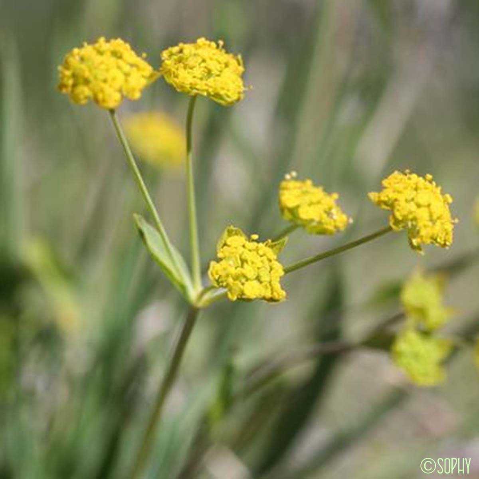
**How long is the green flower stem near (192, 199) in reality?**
My estimate is 2.2 cm.

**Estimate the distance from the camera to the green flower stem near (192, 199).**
15.8 cm from the camera.

